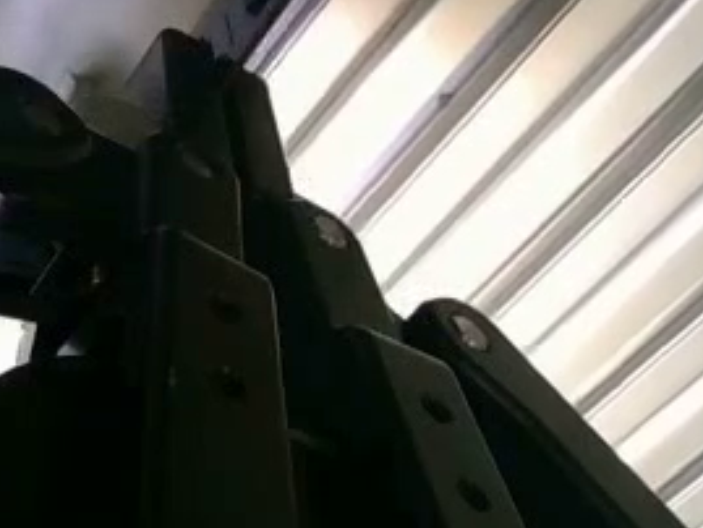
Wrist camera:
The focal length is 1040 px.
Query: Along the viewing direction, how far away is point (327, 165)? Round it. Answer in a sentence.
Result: Relative to the camera, point (327, 165) sits at a depth of 22 cm.
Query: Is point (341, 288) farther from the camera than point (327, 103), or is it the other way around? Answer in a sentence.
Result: Comparing how far point (341, 288) and point (327, 103) are from the camera, the farther is point (327, 103).
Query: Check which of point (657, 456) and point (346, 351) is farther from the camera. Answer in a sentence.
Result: Depth comparison of point (657, 456) and point (346, 351): the farther is point (657, 456).
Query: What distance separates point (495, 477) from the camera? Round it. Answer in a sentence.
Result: In camera coordinates, point (495, 477) has a depth of 9 cm.
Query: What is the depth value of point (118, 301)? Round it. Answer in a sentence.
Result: Looking through the camera, point (118, 301) is about 10 cm away.
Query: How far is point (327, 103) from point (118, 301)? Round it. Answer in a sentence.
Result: The direct distance between point (327, 103) and point (118, 301) works out to 12 cm.
